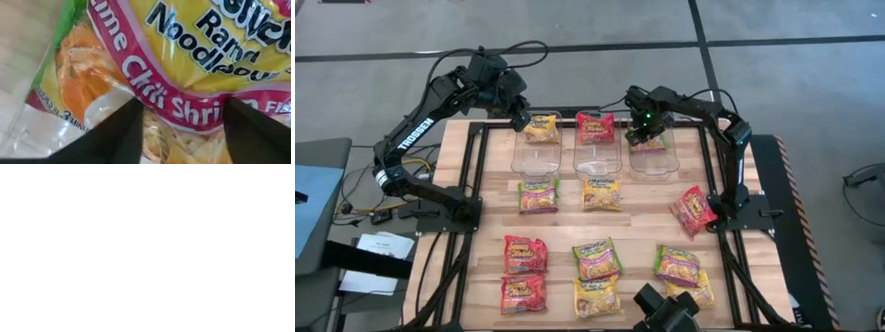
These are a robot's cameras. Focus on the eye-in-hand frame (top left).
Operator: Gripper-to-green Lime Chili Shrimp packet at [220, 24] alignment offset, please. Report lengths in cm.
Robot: 1.0 centimetres right, 3.8 centimetres up.
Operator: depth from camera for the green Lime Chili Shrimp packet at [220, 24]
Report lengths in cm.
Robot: 8.8 centimetres.
